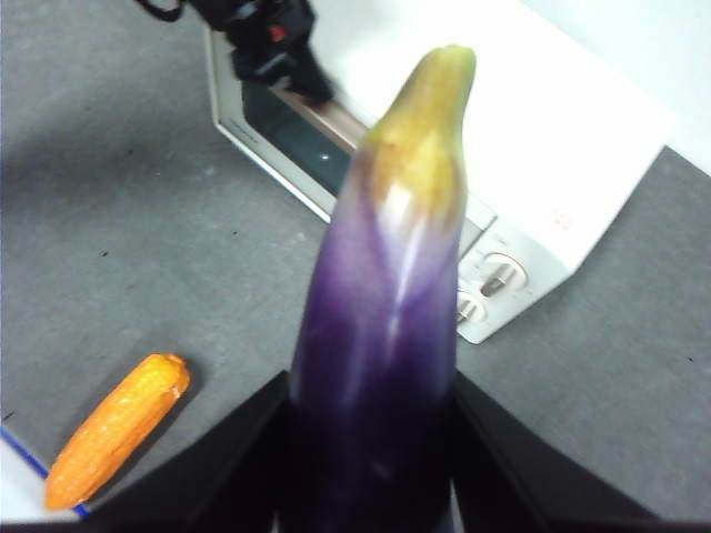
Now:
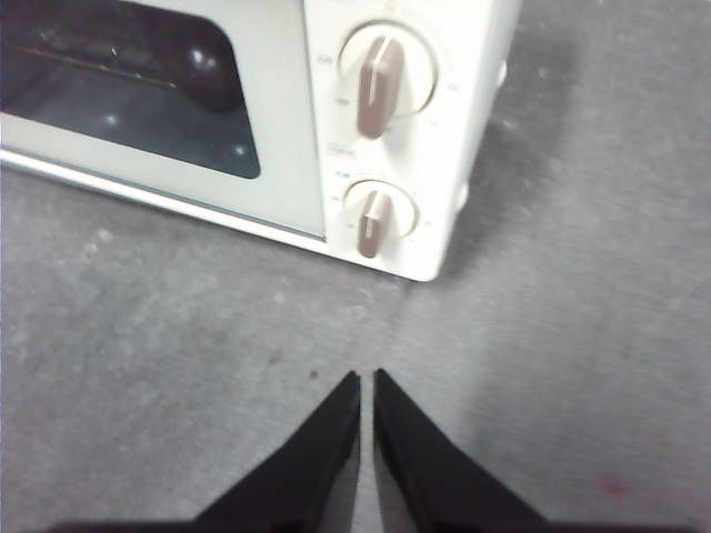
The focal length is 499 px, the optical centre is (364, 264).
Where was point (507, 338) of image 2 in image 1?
[502, 388]
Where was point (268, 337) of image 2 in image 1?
hidden
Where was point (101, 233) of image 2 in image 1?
[299, 235]
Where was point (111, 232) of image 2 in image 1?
[304, 235]
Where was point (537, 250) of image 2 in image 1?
[540, 343]
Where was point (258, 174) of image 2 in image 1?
hidden
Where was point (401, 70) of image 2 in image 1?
[511, 277]
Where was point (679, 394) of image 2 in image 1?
[579, 454]
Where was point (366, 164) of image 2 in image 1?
[473, 289]
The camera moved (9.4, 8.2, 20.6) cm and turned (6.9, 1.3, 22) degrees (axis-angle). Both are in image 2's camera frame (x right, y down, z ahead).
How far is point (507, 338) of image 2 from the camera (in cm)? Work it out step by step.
Same point in image 1: (502, 388)
Lens distortion: small
Without the rotation = (502, 388) rotated by (-6.9, -1.3, -22) degrees = (543, 390)
Disparity in y = 390 - 338 = 52 px
Pixels from centre = 390 - 264 = 126 px
Depth = (focal length * move down - pixels from centre * move ahead) / disparity = (499 * 8.2 - 126 * 20.6) / 52 = (4091.8 - 2595.6) / 52 = 1496.2 / 52 = 28.8 cm
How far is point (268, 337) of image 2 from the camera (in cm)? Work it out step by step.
Same point in image 1: hidden, so can't triangulate
Depth ~ 28.9 cm
